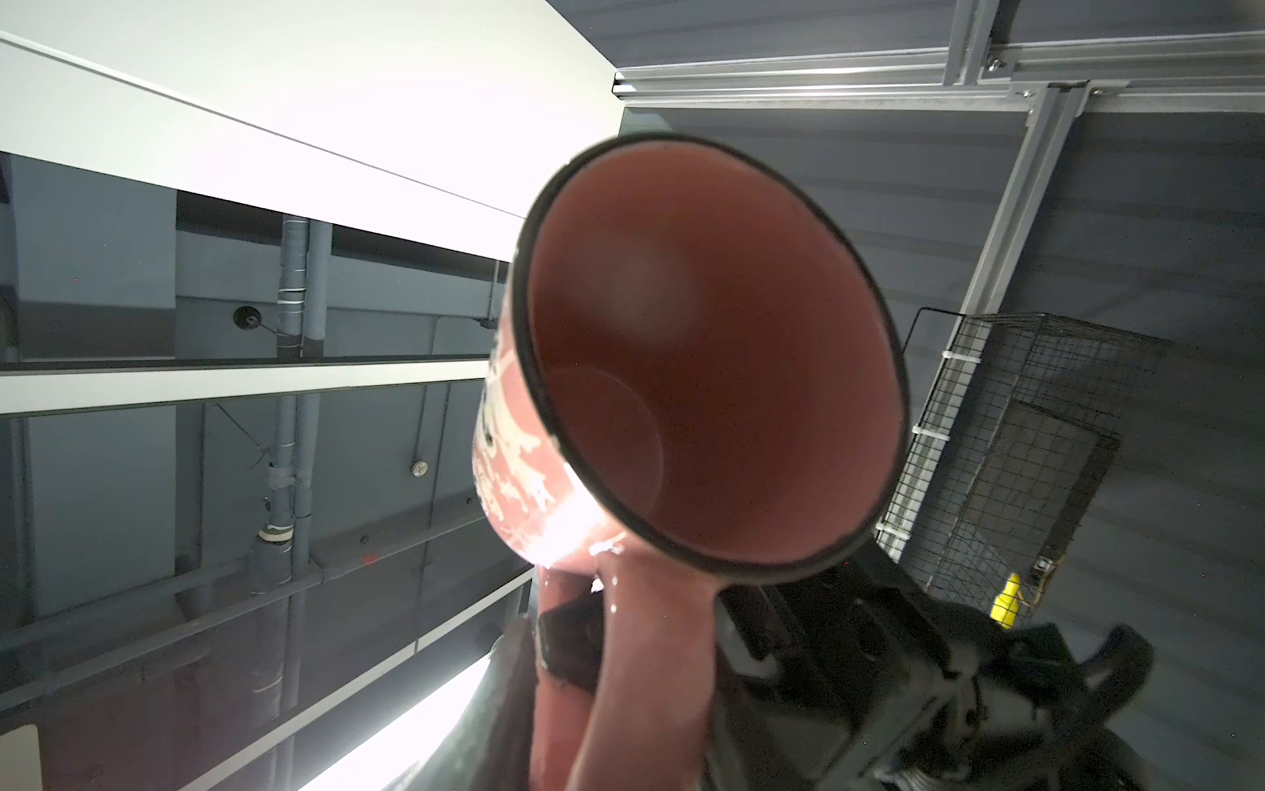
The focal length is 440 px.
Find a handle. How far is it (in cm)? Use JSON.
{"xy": [643, 745], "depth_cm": 6.8}
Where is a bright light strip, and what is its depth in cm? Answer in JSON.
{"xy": [406, 743], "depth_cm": 69.5}
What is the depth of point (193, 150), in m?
1.103
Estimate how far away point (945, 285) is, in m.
0.532
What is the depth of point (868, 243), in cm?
57.1
